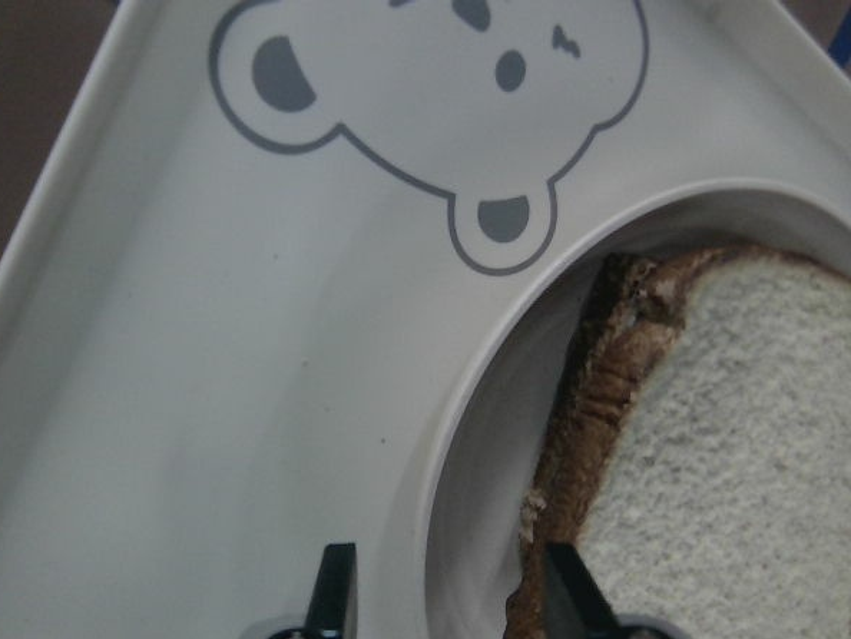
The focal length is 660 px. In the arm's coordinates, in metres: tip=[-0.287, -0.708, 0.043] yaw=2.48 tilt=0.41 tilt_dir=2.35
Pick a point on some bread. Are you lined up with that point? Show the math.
Bread: pixel (694, 473)
Where the gripper would land: (387, 522)
Gap right in the picture ≈ 0.076 m
Gap up in the picture ≈ 0.017 m
Picture right, in the arm's axes = (cos(yaw), sin(yaw)) = (cos(2.48), sin(2.48)) = (-0.789, 0.614)
Picture up, in the arm's axes = (-sin(yaw), cos(yaw)) = (-0.614, -0.789)
Move = gap right × picture right + gap up × picture up = 0.076 × (-0.789, 0.614) + 0.017 × (-0.614, -0.789) = (-0.070, 0.033) m
Goal = tip + move = (-0.287, -0.708) + (-0.070, 0.033) = (-0.357, -0.675) m
Length of the move = √((-0.070)² + 0.033²) = 0.077 m
Lined up (within 0.02 m)? 0.077 ≥ 0.02, so no
